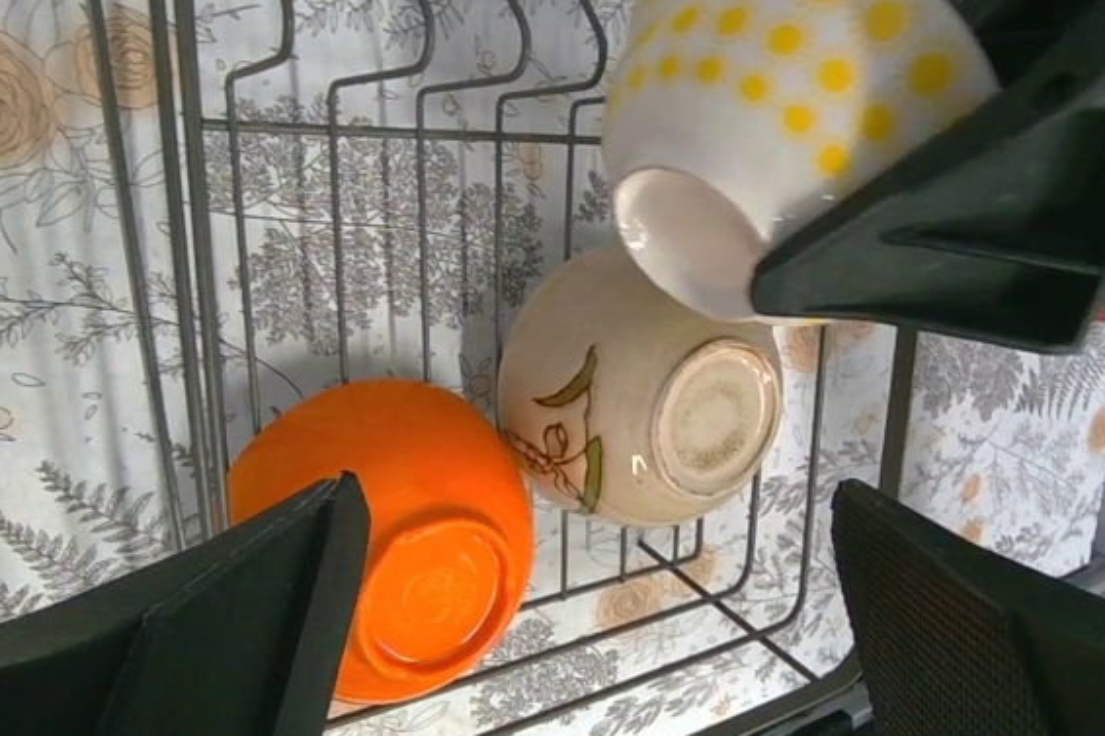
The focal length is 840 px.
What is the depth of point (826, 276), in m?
0.200
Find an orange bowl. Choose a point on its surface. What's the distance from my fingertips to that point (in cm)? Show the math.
Where the fingertips would meet: pixel (593, 488), depth ≈ 14.9 cm
Orange bowl: pixel (385, 430), depth ≈ 26.6 cm
Ahead = object depth - fingertip depth = 26.6 - 14.9 = 11.7 cm
Right of the fingertips ≈ -6.7 cm
Down from the fingertips ≈ -0.3 cm
Total distance = √(ahead² + right² + down²) = √(11.7² + (-6.7)² + (-0.3)²) = 13.5 cm
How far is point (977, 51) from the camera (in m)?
0.190
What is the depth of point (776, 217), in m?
0.199
